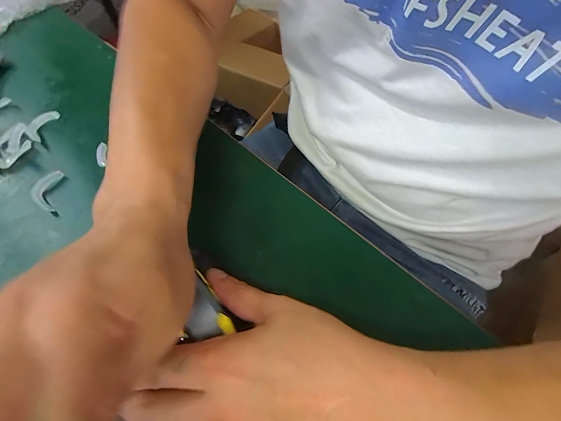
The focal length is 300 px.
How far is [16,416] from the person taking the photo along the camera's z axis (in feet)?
0.354

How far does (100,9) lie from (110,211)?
2.740 feet

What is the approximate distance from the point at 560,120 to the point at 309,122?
22.4 cm

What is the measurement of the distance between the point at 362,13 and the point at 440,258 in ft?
0.884

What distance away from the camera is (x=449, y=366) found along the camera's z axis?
16.3 centimetres

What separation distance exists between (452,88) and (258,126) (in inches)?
22.88

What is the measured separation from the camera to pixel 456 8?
7.22 inches

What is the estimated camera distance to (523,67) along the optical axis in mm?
169

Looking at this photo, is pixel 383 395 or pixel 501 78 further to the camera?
pixel 501 78

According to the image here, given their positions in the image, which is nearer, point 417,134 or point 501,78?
point 501,78

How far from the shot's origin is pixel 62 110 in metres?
0.354

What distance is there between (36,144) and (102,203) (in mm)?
202

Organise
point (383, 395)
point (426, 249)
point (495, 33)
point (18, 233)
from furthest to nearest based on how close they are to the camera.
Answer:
1. point (426, 249)
2. point (18, 233)
3. point (495, 33)
4. point (383, 395)

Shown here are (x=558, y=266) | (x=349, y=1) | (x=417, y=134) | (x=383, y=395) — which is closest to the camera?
(x=383, y=395)

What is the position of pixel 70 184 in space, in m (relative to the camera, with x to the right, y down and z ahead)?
(-0.213, -0.026, 0.306)

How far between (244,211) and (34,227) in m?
0.194

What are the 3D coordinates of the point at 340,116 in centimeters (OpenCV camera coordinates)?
(6.0, -9.5, 30.4)

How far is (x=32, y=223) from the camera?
0.922 ft

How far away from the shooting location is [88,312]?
0.425 feet

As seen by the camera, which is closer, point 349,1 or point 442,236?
point 349,1

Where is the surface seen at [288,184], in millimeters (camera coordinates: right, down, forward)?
(8, -26, 303)

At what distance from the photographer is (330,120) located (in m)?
0.318

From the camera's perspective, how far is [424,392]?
15.1cm
